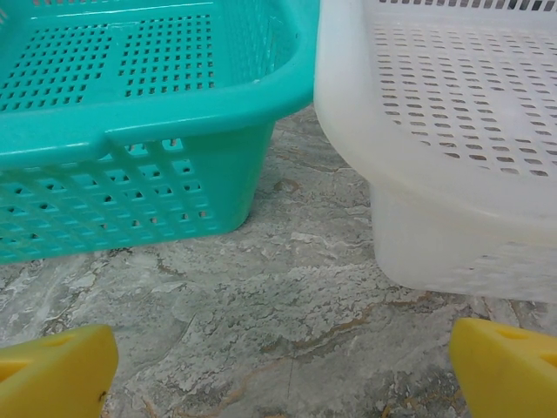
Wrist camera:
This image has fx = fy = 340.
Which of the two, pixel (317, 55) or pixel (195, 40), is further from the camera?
pixel (195, 40)
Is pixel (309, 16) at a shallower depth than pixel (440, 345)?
Yep.
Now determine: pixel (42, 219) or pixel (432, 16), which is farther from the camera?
pixel (432, 16)
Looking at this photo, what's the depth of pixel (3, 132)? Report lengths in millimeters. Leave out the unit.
75
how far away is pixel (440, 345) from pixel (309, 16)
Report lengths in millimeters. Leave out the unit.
139
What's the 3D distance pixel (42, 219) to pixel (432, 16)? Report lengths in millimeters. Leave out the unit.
343
